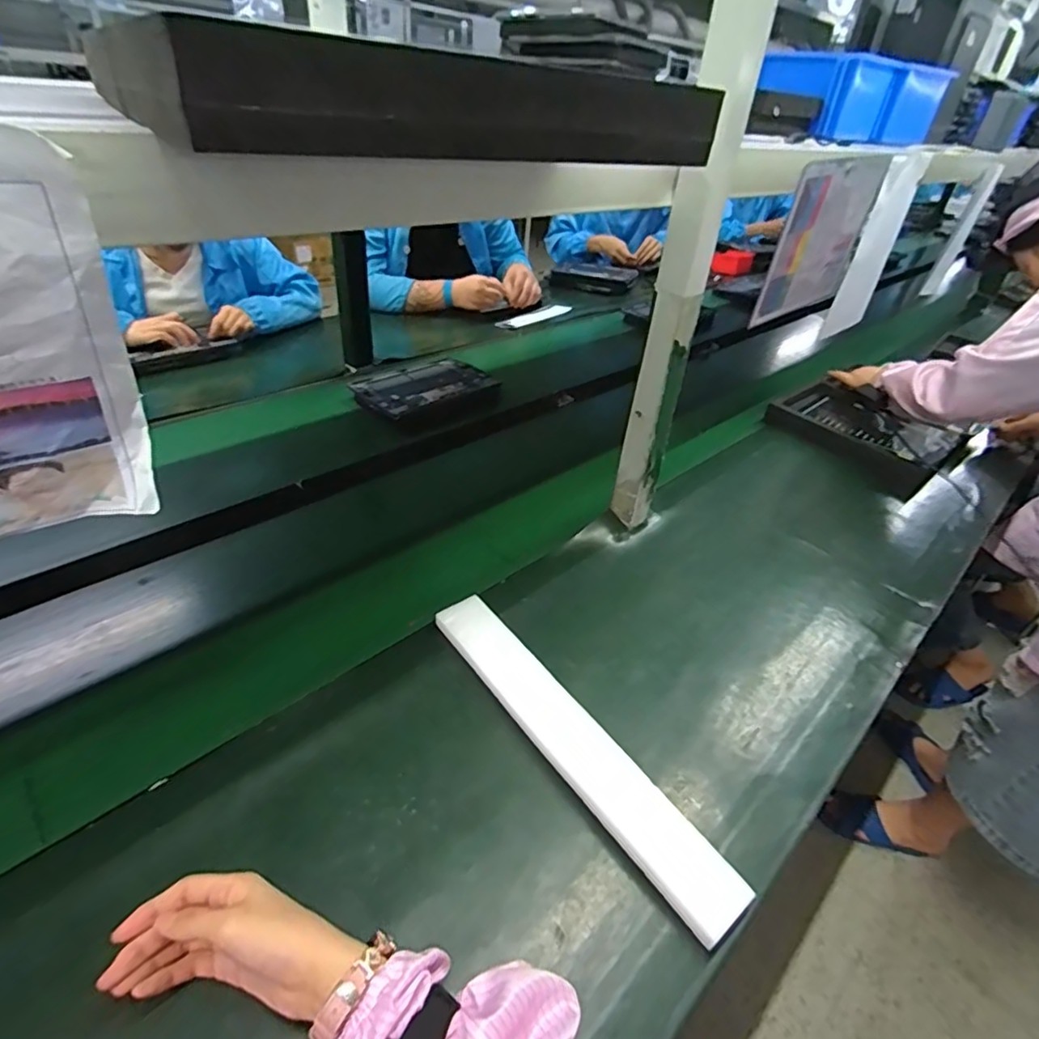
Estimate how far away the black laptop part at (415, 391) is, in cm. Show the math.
Opposite edges: (361, 407), (493, 378)
True size ~ 25.9 cm
Apparent size = sqrt((493 - 361)**2 + (407 - 378)**2) = 135 px
Focal length ~ 570 px
Depth = focal length * true size / apparent size = 570 * 25.9 / 135 = 109.4 cm
